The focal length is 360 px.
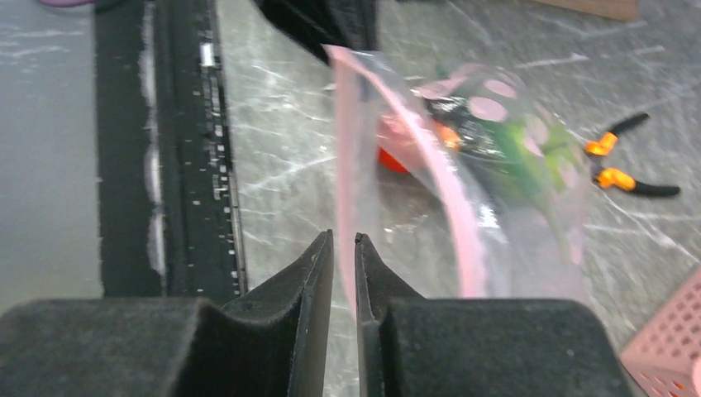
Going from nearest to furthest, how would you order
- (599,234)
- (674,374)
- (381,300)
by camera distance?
(381,300) < (674,374) < (599,234)

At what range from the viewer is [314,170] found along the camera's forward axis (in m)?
0.362

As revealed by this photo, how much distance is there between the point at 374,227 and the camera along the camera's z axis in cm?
35.0

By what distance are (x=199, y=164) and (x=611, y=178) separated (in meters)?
0.425

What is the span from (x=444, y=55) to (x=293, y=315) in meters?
0.412

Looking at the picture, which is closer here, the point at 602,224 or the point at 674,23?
the point at 602,224

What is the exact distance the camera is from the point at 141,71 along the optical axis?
36.9 cm

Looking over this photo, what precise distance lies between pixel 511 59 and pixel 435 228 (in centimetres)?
23.1

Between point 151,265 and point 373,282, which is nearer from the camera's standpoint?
point 373,282

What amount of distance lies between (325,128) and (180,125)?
5.72 inches

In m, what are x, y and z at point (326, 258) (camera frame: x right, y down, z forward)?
(-0.010, 0.021, 0.121)

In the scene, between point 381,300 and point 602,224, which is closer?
point 381,300

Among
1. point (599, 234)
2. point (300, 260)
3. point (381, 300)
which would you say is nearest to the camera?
point (381, 300)

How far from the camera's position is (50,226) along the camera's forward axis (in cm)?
31.9

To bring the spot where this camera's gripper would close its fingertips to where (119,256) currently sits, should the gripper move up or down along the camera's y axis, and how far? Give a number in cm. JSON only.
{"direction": "down", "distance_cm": 3.5}

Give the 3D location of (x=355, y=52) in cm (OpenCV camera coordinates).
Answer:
(-0.1, -7.3, 18.2)

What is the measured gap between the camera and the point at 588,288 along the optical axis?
355 millimetres

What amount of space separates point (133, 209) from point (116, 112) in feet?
0.340

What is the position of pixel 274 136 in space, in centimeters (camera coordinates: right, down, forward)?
(-8.5, -6.1, 36.8)

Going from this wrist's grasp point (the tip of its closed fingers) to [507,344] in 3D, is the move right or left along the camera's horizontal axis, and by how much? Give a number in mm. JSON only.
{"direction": "right", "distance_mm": 19}

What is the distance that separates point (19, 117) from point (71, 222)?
123 millimetres

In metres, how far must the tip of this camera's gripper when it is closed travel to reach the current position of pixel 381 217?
0.206

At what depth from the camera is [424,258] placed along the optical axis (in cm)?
34.8

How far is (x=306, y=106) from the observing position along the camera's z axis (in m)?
0.381

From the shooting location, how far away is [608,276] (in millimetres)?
361

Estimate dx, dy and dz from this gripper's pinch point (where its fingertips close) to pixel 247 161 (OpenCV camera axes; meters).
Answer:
(-0.104, -0.054, 0.209)

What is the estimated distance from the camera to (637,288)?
360mm
